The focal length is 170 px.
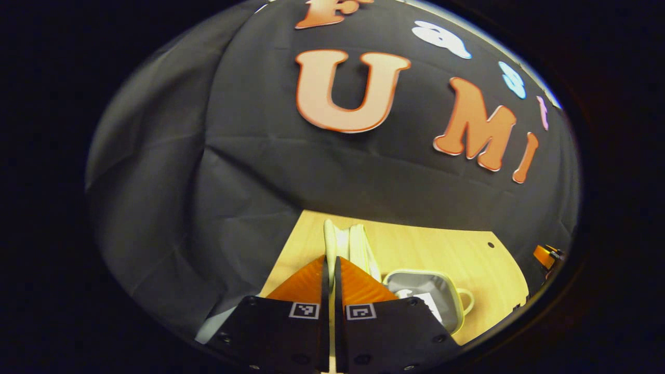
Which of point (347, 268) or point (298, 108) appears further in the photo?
point (298, 108)

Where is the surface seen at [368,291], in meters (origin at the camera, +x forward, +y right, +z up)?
(0.086, 0.023, -0.073)

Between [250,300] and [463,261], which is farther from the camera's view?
[463,261]

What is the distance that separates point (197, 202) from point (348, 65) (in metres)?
0.789

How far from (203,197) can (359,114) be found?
2.243ft

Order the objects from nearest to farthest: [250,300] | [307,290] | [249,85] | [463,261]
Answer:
[250,300], [307,290], [249,85], [463,261]

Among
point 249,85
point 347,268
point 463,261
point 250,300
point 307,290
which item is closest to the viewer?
point 250,300

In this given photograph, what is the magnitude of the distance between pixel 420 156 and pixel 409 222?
0.369 meters

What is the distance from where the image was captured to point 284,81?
1.464 feet

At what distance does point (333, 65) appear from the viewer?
39.6cm

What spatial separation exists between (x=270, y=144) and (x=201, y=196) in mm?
373

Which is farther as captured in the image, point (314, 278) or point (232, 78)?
point (232, 78)

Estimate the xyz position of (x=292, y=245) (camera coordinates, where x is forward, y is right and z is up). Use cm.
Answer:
(52.7, -13.5, -21.5)

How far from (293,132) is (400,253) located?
695mm

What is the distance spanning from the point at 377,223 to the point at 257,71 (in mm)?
936

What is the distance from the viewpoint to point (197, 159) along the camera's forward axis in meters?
0.477

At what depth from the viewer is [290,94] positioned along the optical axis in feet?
1.559

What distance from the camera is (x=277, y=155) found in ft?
1.964

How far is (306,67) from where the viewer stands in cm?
40.9

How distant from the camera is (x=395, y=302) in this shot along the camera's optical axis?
6.4 cm

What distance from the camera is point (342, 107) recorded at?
1.571ft

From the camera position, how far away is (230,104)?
0.465 meters

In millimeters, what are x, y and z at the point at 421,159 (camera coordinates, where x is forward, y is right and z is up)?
(535, 322, 126)
